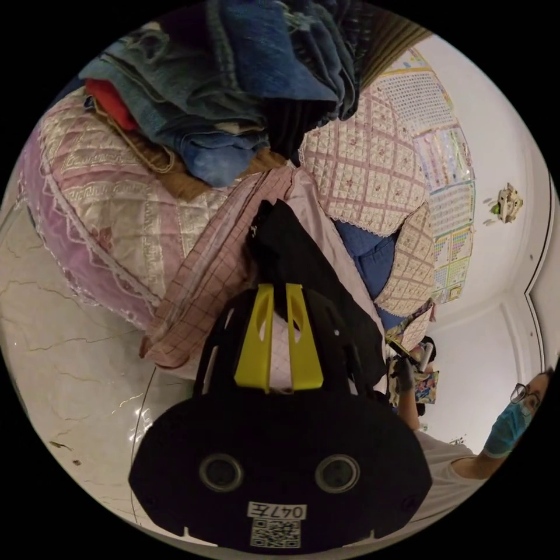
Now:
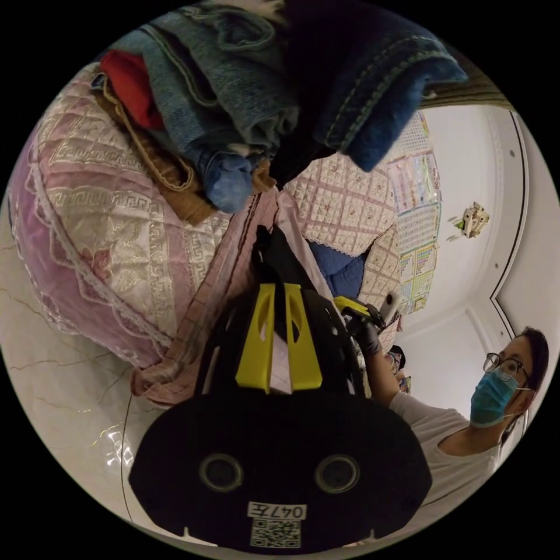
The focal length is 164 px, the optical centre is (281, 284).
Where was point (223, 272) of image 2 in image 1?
[215, 242]
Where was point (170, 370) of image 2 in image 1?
[162, 329]
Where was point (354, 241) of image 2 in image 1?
[382, 219]
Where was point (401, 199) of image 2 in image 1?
[433, 176]
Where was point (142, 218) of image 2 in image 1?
[138, 200]
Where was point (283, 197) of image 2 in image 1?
[301, 174]
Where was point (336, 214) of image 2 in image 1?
[360, 190]
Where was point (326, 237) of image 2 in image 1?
[351, 214]
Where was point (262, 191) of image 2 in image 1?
[271, 168]
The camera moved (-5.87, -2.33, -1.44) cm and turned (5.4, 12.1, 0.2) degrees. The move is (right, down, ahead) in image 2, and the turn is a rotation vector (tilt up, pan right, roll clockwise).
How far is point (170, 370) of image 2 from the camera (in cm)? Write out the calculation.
Match in image 1: (162, 329)
Lens distortion: too large to triangulate
Estimated depth ≈ 13.8 cm
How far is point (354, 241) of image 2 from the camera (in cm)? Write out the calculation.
Match in image 1: (382, 219)
Lens distortion: too large to triangulate
Estimated depth ≈ 91.0 cm
